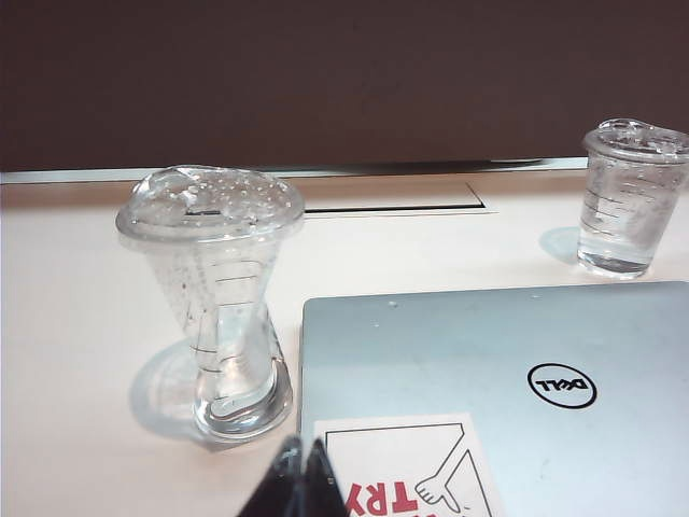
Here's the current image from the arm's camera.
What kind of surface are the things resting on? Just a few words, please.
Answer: A pale, smooth tabletop
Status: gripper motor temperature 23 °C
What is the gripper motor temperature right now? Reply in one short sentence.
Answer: The gripper motor temperature is 23 °C.
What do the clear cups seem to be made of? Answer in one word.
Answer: Plastic
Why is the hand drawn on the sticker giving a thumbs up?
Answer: It's actually pointing thumb down.
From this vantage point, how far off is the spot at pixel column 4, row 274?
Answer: roughly 0.480 m
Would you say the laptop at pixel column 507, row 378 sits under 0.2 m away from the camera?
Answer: no
